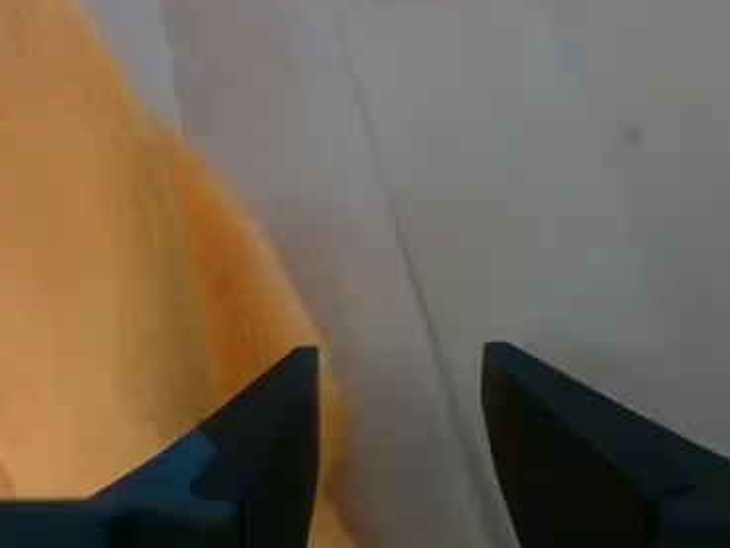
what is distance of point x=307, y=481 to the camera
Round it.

9 centimetres

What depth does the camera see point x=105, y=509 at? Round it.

3 centimetres

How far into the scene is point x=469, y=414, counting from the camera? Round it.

12 centimetres

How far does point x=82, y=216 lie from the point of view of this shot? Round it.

14 centimetres

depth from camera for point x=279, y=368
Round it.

9 centimetres

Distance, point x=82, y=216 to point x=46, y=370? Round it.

4 centimetres

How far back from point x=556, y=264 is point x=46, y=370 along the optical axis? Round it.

2 centimetres

